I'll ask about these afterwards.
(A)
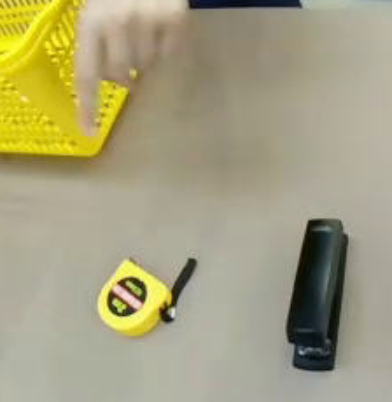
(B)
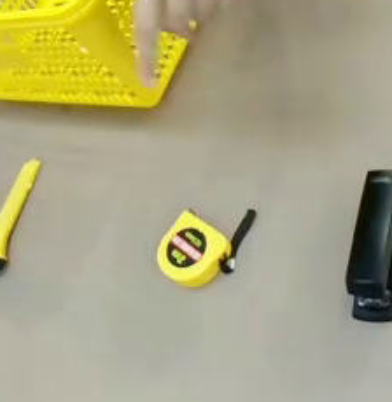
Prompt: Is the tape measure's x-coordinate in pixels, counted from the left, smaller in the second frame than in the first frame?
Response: no

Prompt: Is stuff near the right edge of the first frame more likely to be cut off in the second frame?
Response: yes

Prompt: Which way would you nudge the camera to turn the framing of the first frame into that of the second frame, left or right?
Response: left

